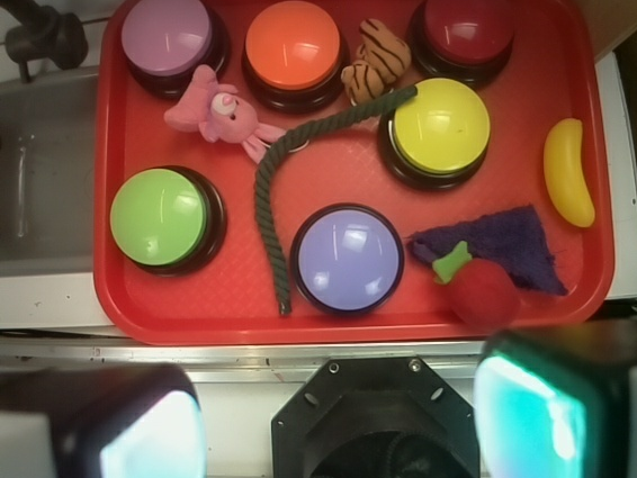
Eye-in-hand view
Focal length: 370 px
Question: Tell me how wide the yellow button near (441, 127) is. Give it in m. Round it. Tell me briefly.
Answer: To grasp the yellow button near (441, 127), the gripper must open about 0.06 m.

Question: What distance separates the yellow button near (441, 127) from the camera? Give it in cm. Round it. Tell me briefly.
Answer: The yellow button near (441, 127) is at a depth of 27 cm.

